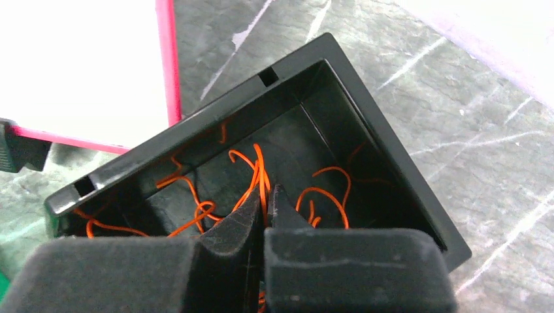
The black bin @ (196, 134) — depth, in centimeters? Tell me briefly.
I'd estimate 12.1 cm.
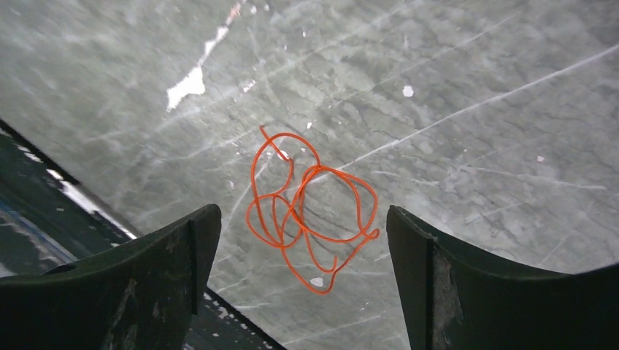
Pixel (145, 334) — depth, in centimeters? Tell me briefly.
I'd estimate 8.3 cm.
